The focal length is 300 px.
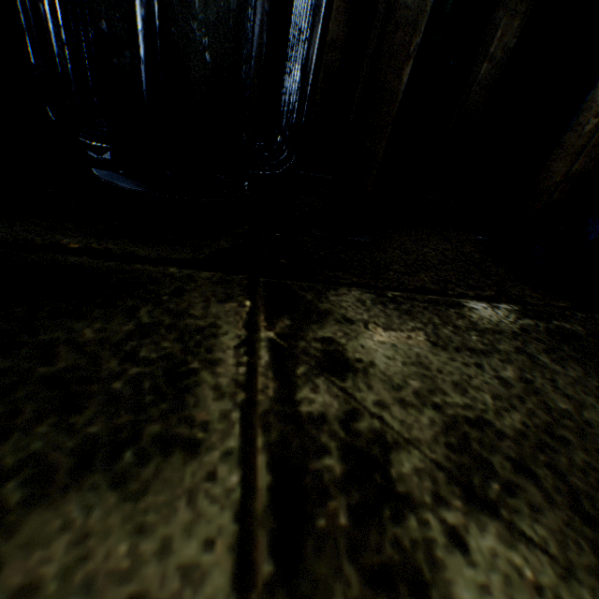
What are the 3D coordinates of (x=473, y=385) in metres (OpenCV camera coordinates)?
(0.94, 0.46, 1.62)

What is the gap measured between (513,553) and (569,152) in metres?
3.41

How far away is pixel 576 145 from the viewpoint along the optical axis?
277 cm

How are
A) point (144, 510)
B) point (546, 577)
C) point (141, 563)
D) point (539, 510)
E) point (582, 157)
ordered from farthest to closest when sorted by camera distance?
point (582, 157) → point (539, 510) → point (546, 577) → point (144, 510) → point (141, 563)

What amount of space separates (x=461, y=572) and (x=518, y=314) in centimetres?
203

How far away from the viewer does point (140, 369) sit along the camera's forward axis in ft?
4.21

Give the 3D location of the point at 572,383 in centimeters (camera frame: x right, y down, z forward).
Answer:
(164, 51, 181)

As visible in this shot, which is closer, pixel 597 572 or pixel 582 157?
pixel 597 572

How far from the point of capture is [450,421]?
4.57 ft

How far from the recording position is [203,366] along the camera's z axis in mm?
1361

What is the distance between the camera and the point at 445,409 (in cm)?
145

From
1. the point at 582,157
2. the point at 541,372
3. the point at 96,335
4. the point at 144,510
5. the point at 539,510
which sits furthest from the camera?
the point at 582,157

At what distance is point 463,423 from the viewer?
140cm

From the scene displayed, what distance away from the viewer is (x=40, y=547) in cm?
79

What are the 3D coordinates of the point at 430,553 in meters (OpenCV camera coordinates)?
(0.42, 0.81, 0.96)

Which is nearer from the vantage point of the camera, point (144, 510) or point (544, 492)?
point (144, 510)

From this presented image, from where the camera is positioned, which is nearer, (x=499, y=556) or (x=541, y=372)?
(x=499, y=556)

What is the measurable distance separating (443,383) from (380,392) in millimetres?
393

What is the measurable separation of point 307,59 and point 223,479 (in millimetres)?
3194

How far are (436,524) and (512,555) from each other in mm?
255

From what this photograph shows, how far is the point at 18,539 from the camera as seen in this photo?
2.61 feet

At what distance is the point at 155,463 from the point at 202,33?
250 centimetres

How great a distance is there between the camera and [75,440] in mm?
1013
